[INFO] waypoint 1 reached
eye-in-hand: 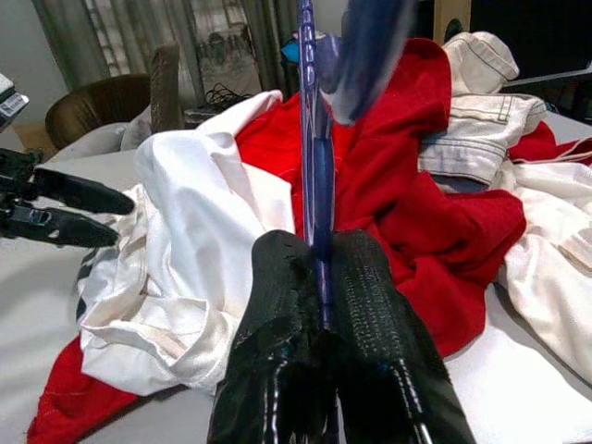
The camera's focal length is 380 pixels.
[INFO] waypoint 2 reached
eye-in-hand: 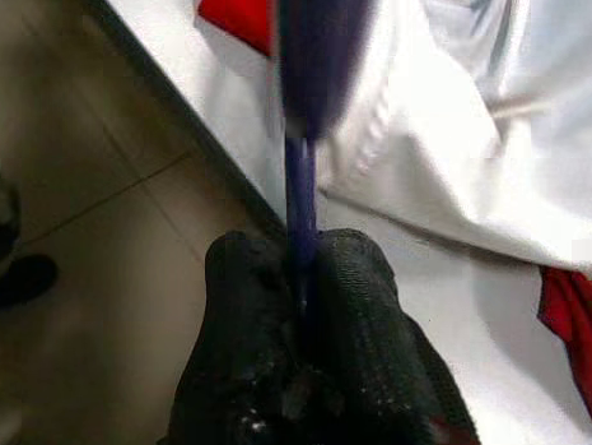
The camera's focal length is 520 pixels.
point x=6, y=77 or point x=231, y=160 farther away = point x=6, y=77
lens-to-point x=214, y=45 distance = 18.5cm
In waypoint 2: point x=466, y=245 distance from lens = 19.5cm
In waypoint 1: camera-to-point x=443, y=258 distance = 27.6cm
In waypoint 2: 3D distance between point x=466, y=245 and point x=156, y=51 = 13.2cm
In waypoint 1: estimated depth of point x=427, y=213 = 28.4cm
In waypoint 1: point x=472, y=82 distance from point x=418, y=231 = 20.6cm
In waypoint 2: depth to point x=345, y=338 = 6.5cm
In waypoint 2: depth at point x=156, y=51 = 17.5cm
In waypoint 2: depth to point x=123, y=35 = 17.7cm
